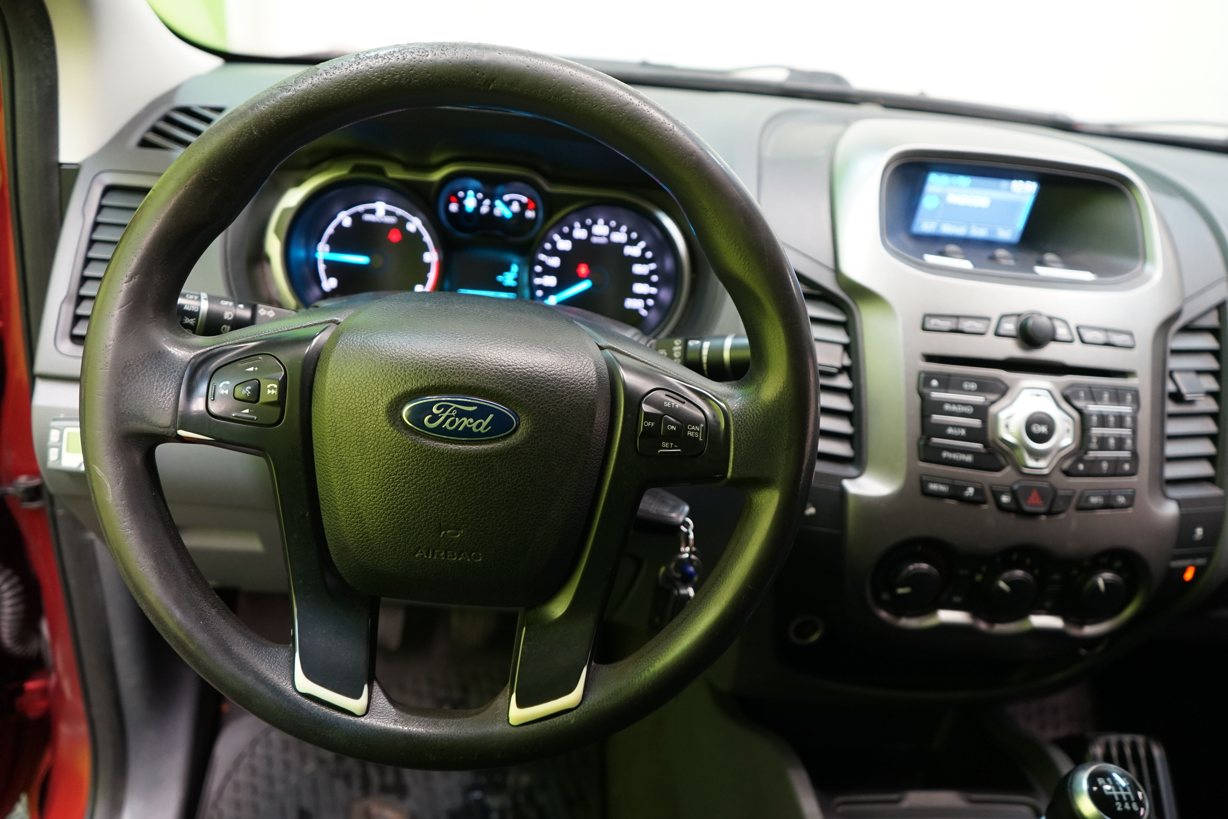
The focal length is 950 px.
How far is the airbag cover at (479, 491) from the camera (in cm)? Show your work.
Opposite edges: (459, 295), (459, 602)
True size ≈ 16.7 cm
Size in pixels = 602 - 295 = 307 px
Depth = focal length × true size / size in pixels = 950 × 16.7 / 307 = 51.7 cm
